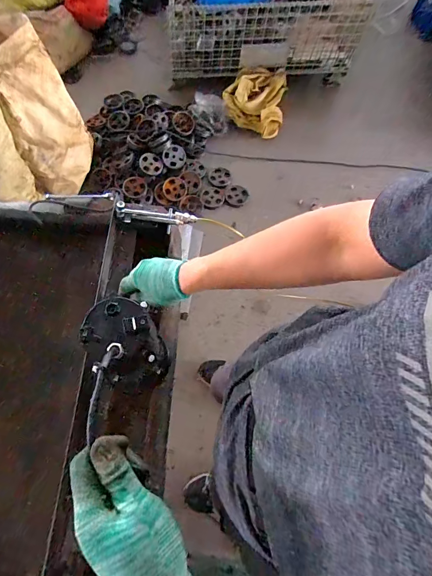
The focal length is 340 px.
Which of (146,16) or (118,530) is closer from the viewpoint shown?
(118,530)

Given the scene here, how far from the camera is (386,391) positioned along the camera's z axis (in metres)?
0.259

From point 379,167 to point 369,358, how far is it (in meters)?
1.792

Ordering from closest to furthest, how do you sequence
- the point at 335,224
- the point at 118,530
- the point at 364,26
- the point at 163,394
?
the point at 118,530
the point at 335,224
the point at 163,394
the point at 364,26

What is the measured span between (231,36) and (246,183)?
67.5cm

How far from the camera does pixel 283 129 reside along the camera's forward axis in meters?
1.861

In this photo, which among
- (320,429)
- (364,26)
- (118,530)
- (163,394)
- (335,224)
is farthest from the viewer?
(364,26)

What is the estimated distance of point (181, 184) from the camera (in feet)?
5.120

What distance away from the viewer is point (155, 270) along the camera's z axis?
55.8 cm

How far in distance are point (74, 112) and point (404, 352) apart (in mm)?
1511

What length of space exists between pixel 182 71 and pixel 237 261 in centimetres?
164.1

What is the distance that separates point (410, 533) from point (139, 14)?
240.6cm

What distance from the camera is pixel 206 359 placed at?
4.472 feet

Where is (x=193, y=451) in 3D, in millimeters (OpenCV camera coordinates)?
(-99, 592, 1342)

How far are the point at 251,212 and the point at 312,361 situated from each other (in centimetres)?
137.1

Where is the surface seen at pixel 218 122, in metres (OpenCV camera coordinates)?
(0.002, -0.827, 1.638)

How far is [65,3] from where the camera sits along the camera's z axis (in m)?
1.486

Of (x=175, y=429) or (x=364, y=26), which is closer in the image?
(x=175, y=429)

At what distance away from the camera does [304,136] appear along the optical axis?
1833 mm

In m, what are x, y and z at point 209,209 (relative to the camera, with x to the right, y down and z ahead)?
(-0.043, -0.376, 1.597)

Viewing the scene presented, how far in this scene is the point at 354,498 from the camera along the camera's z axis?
27.3 centimetres

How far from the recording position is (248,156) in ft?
5.654

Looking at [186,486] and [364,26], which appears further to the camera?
[364,26]
